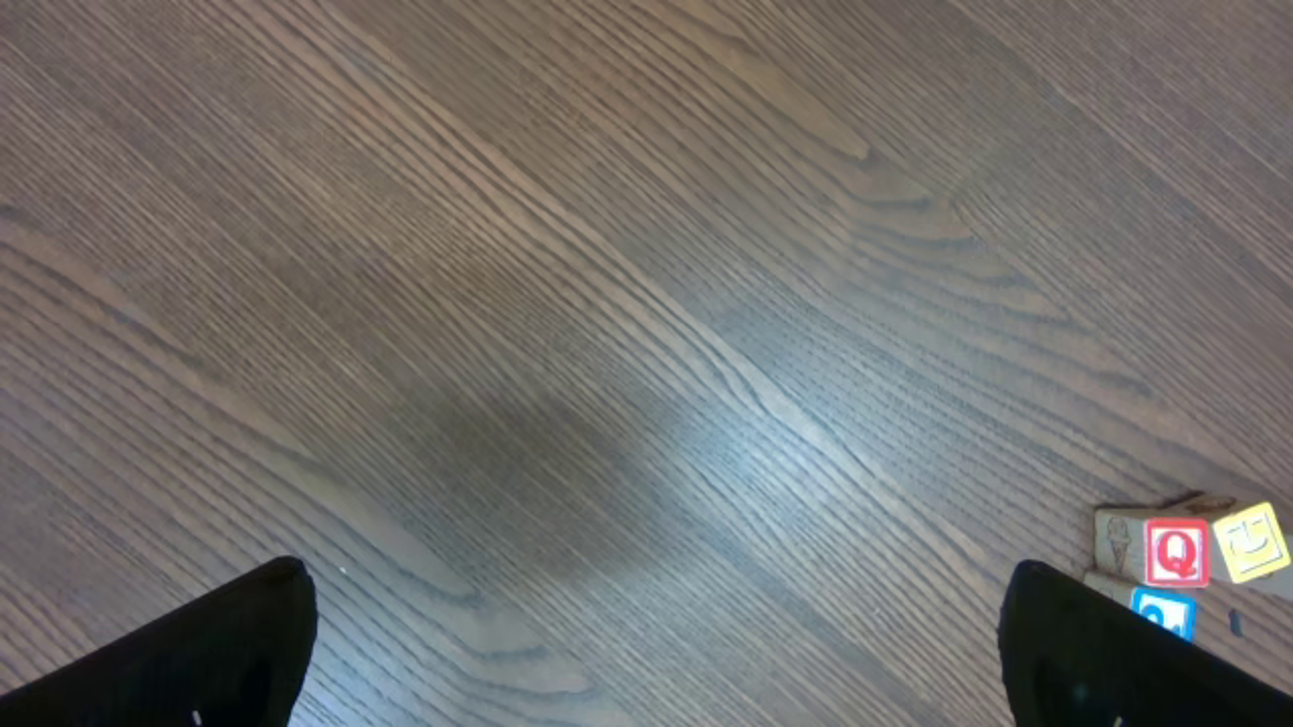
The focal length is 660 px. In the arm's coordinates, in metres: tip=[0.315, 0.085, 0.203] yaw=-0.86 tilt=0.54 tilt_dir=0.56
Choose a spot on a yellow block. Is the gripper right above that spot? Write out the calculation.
Yellow block: pixel (1245, 532)
Going straight down, the gripper lands at: (605, 473)
Error right in the picture ≈ 0.291 m
Error up in the picture ≈ -0.024 m
Picture right, in the arm's axes = (cos(yaw), sin(yaw)) = (cos(-0.86), sin(-0.86)) = (0.652, -0.758)
Picture up, in the arm's axes = (-sin(yaw), cos(yaw)) = (0.758, 0.652)
Move = error right × picture right + error up × picture up = 0.291 × (0.652, -0.758) + (-0.024) × (0.758, 0.652) = (0.172, -0.236) m
Target = tip + move = (0.315, 0.085) + (0.172, -0.236) = (0.487, -0.151) m
Distance to move = √(0.172² + (-0.236)²) = 0.292 m
Lined up (within 0.02 m)? 0.292 ≥ 0.02, so no
